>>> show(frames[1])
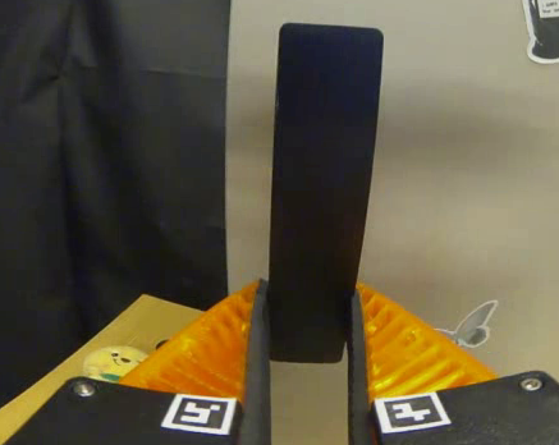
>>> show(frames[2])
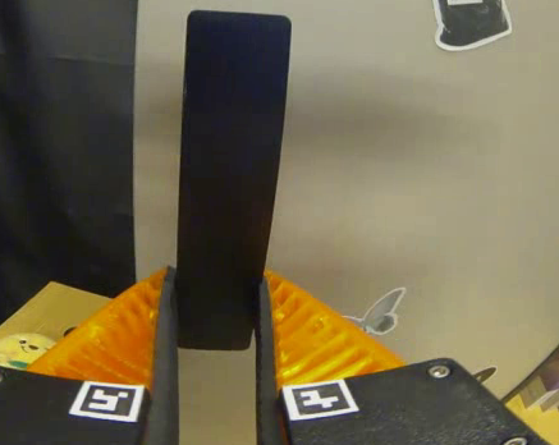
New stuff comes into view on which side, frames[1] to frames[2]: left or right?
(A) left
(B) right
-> B
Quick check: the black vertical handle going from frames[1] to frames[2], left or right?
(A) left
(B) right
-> A
